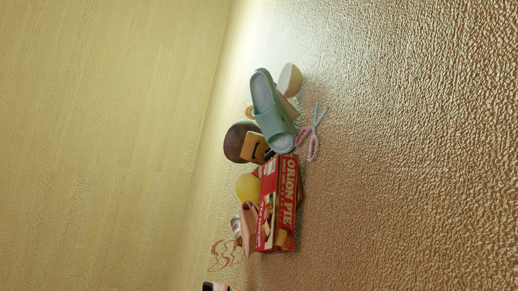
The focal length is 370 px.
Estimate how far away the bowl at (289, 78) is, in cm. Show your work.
Opposite edges: (289, 62), (289, 98)
Actual size parallel to the image plane ≈ 10.9 cm
Size in pixels = 98 − 62 = 36 px
Distance from the camera = focal length × actual size / size in pixels = 370 × 10.9 / 36 = 112.0 cm
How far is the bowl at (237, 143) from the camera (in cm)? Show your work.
Opposite edges: (249, 120), (232, 161)
Actual size parallel to the image plane ≈ 16.1 cm
Size in pixels = √((249 − 232)² + (161 − 120)²) = 44 px
Distance from the camera = focal length × actual size / size in pixels = 370 × 16.1 / 44 = 135.4 cm
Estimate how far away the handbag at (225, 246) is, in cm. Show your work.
Opposite edges: (257, 205), (209, 272)
Actual size parallel to the image plane ≈ 23.3 cm
Size in pixels = √((257 − 209)² + (272 − 205)²) = 82 px
Distance from the camera = focal length × actual size / size in pixels = 370 × 23.3 / 82 = 105.1 cm
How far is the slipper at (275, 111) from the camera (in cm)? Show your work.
Opposite edges: (253, 74), (289, 153)
Actual size parallel to the image plane ≈ 25.1 cm
Size in pixels = √((289 − 253)² + (153 − 74)²) = 87 px
Distance from the camera = focal length × actual size / size in pixels = 370 × 25.1 / 87 = 106.7 cm
